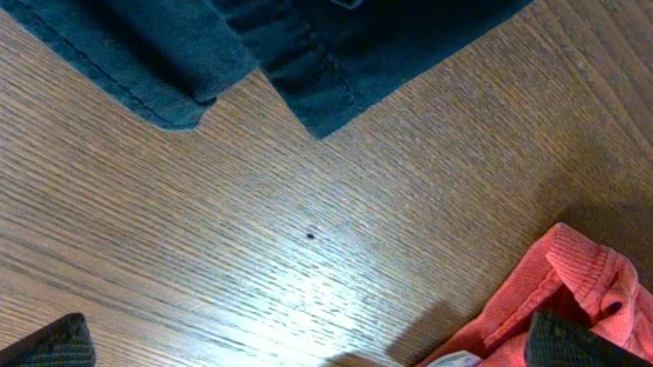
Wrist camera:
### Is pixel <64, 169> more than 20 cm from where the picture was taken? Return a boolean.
False

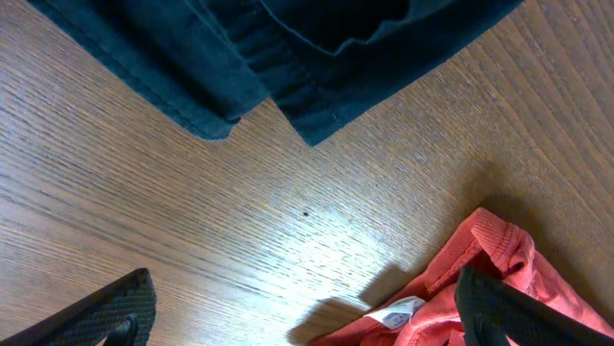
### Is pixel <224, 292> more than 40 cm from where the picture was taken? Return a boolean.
False

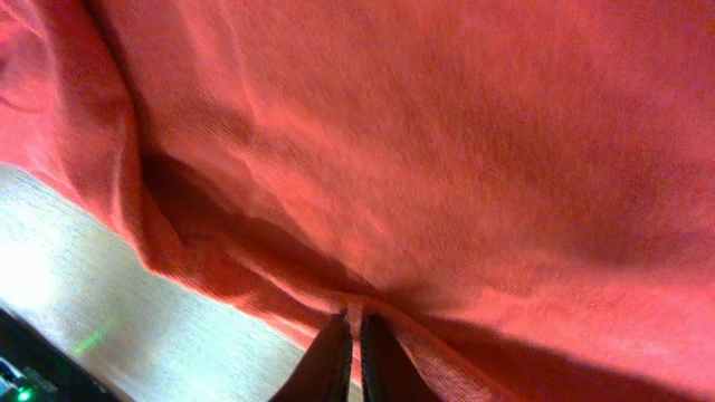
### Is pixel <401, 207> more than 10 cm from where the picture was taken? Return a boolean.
False

